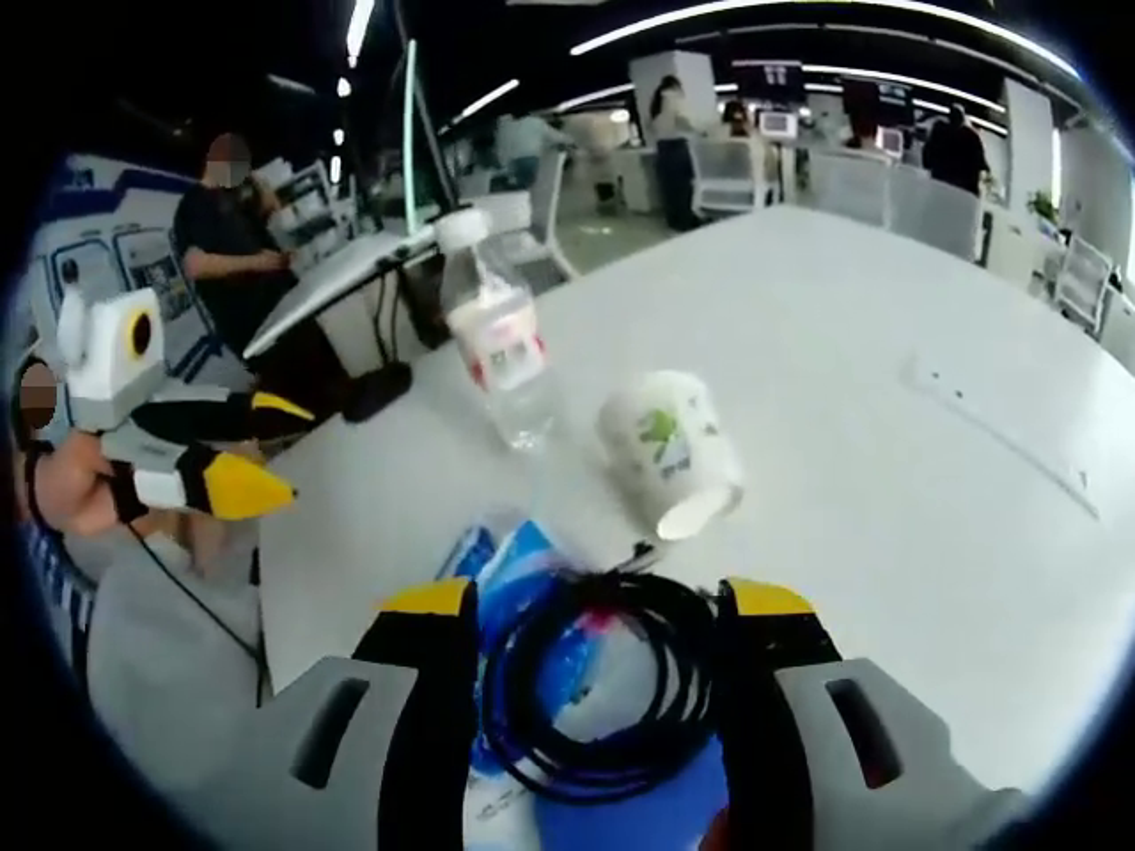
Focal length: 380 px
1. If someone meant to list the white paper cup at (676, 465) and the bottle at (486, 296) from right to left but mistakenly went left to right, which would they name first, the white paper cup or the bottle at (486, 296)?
The bottle
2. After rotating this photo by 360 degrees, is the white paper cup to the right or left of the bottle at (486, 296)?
Right
